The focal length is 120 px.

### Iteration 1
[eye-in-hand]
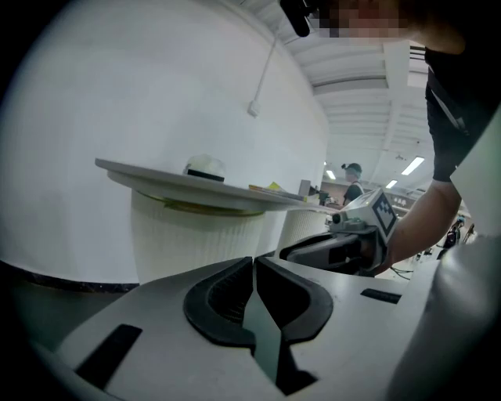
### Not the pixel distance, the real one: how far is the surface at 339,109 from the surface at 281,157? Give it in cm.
194.3

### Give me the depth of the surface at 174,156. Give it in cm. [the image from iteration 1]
50.4

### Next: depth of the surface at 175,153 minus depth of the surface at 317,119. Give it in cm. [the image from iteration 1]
-110.2


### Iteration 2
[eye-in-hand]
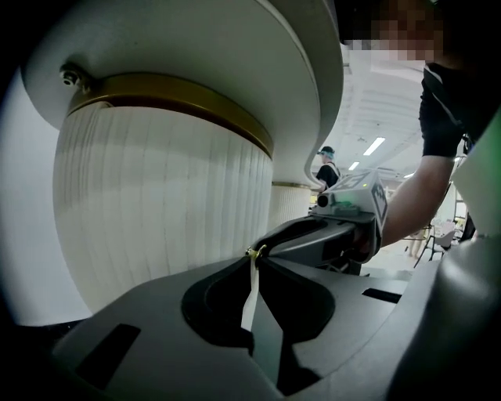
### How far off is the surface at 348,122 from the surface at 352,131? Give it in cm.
51.6

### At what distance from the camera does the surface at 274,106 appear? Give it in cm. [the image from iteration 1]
89.9

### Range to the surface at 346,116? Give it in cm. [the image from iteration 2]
198.0

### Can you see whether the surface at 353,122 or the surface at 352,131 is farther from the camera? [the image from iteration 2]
surface at 352,131

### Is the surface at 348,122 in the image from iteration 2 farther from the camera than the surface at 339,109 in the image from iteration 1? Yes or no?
Yes.

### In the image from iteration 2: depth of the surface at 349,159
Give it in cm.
423.9

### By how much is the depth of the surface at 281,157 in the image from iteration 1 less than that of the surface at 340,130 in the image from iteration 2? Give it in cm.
146.5

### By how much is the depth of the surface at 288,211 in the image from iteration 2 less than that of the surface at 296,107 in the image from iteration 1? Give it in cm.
43.3

